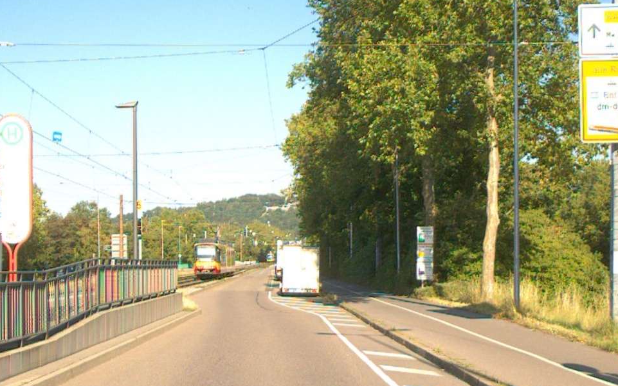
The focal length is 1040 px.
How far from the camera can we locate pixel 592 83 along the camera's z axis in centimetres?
2116

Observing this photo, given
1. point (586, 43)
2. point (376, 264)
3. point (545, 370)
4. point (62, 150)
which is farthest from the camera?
point (376, 264)

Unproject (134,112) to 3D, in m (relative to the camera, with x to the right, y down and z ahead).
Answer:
(-4.27, -1.88, 25.55)

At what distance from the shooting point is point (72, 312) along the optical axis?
1683 cm

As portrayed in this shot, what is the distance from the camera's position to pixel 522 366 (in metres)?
15.9

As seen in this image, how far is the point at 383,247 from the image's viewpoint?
65361 millimetres

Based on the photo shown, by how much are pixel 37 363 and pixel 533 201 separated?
4514 centimetres

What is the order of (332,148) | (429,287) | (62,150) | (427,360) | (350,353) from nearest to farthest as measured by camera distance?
(427,360), (350,353), (62,150), (429,287), (332,148)

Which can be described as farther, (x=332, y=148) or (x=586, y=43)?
(x=332, y=148)

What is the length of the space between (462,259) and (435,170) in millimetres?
5388

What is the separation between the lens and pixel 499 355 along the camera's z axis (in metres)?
17.6

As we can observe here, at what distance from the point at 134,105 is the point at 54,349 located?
11462 mm

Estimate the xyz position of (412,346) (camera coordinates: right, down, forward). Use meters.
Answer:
(2.09, 2.97, 20.94)

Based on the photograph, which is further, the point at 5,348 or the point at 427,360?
the point at 427,360

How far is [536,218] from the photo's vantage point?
4984 cm

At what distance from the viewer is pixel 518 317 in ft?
90.0

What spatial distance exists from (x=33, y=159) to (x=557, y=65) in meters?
24.0

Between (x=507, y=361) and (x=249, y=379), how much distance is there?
4.48m

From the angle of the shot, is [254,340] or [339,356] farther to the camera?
[254,340]

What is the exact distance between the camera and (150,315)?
2484 centimetres

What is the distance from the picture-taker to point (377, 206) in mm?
64017

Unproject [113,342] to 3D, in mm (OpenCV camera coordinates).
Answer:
(-3498, 2548, 18357)

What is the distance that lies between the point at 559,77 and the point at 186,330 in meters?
16.8
